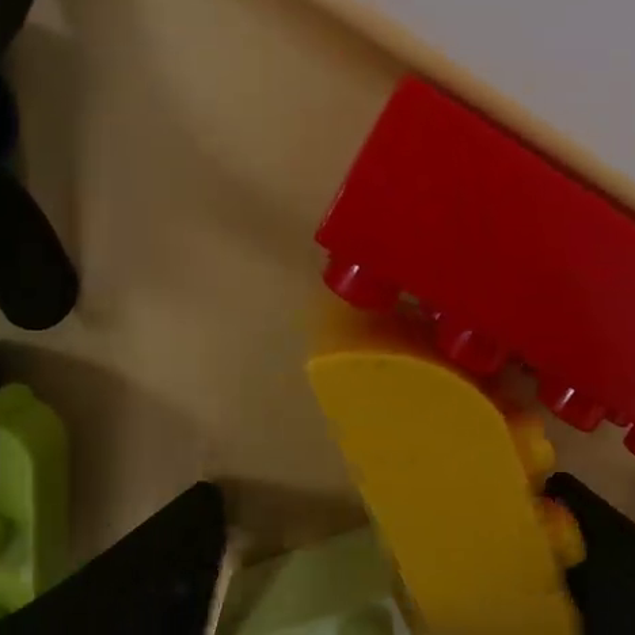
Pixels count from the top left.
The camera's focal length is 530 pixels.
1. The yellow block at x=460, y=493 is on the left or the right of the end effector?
Right.
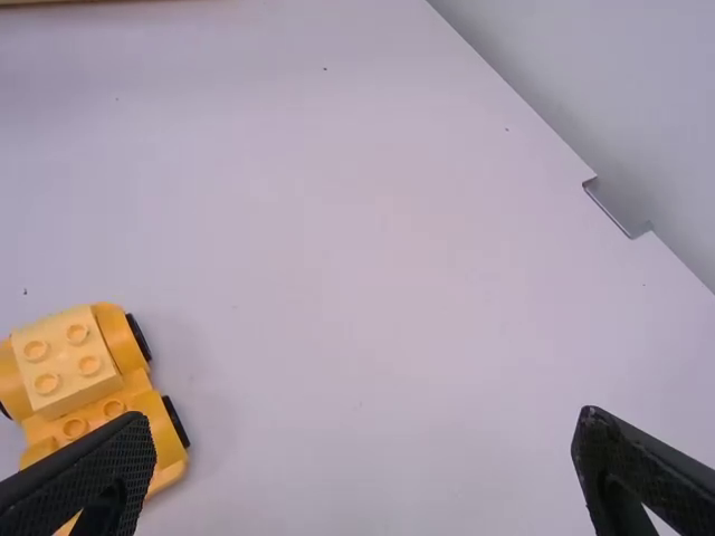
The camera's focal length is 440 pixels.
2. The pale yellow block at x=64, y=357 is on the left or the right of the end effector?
Left.
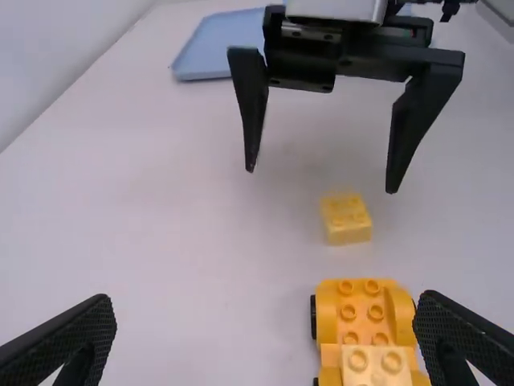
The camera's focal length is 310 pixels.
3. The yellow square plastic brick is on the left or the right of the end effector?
Right.
